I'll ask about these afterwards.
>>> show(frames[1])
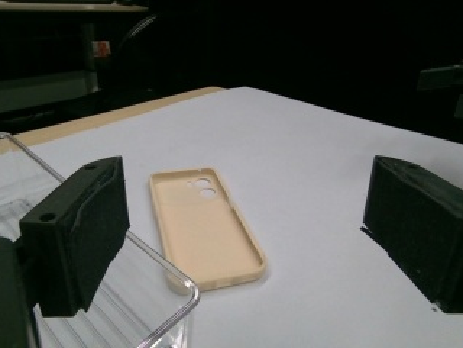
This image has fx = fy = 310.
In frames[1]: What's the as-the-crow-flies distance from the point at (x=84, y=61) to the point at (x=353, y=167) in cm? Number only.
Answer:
172.9
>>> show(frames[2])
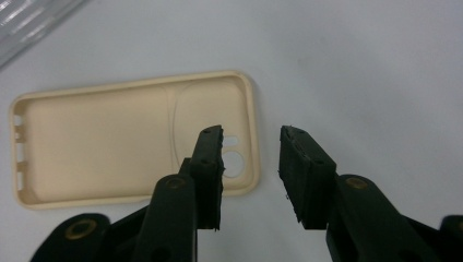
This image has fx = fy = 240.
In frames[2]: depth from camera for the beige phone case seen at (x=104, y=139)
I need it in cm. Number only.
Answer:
16.8
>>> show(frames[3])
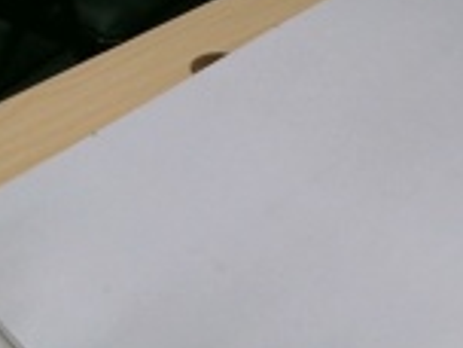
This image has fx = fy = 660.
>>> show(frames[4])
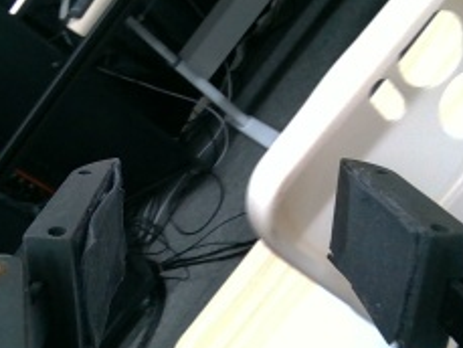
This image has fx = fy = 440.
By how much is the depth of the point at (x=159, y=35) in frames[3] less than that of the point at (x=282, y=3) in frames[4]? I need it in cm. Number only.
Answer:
145.2
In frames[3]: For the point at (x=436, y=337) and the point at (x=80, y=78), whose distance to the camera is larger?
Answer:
point at (x=80, y=78)
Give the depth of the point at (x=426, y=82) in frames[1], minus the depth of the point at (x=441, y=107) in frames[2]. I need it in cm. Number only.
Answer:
23.1
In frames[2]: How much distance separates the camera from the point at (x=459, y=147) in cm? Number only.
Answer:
15.1
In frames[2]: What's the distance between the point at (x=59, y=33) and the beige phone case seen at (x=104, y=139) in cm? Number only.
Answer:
8.6
